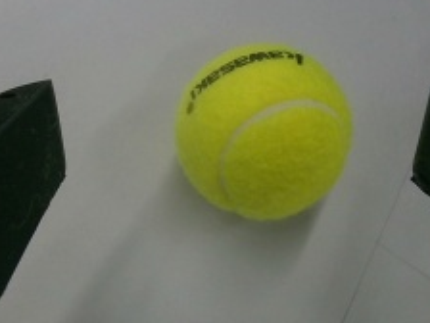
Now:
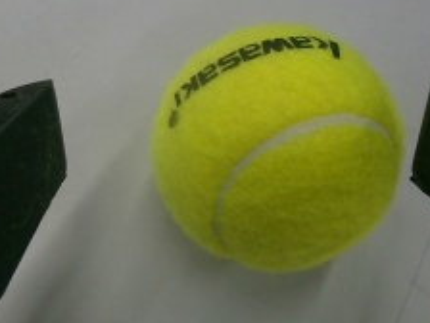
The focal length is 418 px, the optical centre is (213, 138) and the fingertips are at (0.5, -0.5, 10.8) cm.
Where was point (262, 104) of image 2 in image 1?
[249, 94]
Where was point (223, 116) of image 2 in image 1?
[223, 102]
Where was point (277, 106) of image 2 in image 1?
[258, 95]
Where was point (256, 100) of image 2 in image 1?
[245, 92]
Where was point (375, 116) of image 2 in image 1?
[326, 101]
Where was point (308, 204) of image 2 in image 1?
[280, 158]
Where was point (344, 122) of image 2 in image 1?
[303, 104]
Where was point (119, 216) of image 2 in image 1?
[148, 187]
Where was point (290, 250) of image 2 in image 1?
[271, 194]
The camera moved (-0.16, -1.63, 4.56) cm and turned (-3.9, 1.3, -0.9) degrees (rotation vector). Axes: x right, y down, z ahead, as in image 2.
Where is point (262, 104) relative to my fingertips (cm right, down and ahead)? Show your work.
Same point in image 1: (249, 94)
Lens distortion: small
Without the rotation = (249, 94) rotated by (3.9, -1.3, 0.9) degrees = (241, 66)
Disparity in y = 66 − 104 = -38 px
Pixels from centre = 66 − 138 = -72 px
Depth = (focal length × move down − pixels from centre × move ahead) / disparity = (418 × (-1.63) − (-72) × 4.56) / (-38) = (-681.34 − (-328.32)) / (-38) = -353.02 / (-38) = 9.3 cm
Right of the camera = (x − centre x) × depth / focal length = (262 − 213) × 9.3 / 418 = 1.1 cm
Down from the camera = (y − centre y) × depth / focal length = (104 − 138) × 9.3 / 418 = -0.8 cm
Offset = (right, down, depth) − fingertips = (1.1, -0.8, 9.3) − (0.5, -0.5, 10.8) = (0.6, -0.3, -1.5) cm
Between the fingers? yes
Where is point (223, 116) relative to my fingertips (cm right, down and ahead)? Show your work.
Same point in image 1: (223, 102)
Lens distortion: small
Without the rotation = (223, 102) rotated by (3.9, -1.3, 0.9) degrees = (214, 73)
Disparity in y = 73 − 116 = -43 px
Pixels from centre = 73 − 138 = -65 px
Depth = (focal length × move down − pixels from centre × move ahead) / disparity = (418 × (-1.63) − (-65) × 4.56) / (-43) = (-681.34 − (-296.4)) / (-43) = -384.94 / (-43) = 9.0 cm
Right of the camera = (x − centre x) × depth / focal length = (223 − 213) × 9.0 / 418 = 0.2 cm
Down from the camera = (y − centre y) × depth / focal length = (116 − 138) × 9.0 / 418 = -0.5 cm
Offset = (right, down, depth) − fingertips = (0.2, -0.5, 9.0) − (0.5, -0.5, 10.8) = (-0.3, 0.0, -1.8) cm
Between the fingers? yes
